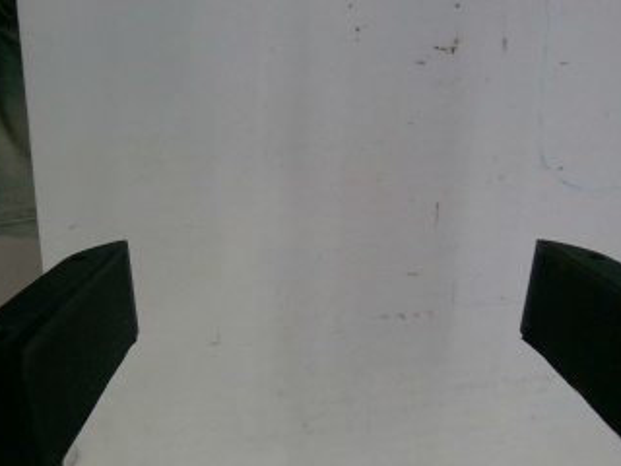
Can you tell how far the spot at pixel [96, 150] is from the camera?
235mm.
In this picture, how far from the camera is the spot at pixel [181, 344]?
257mm.
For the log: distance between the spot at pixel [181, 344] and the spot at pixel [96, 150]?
126mm.
